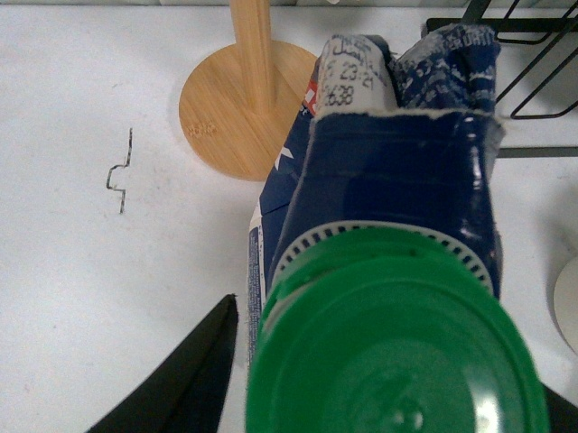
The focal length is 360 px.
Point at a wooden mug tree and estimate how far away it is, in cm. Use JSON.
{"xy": [229, 81], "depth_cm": 27.1}
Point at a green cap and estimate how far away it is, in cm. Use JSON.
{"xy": [384, 338], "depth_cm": 5.5}
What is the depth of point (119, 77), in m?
0.291
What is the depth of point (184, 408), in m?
0.063
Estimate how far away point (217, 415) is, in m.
0.084
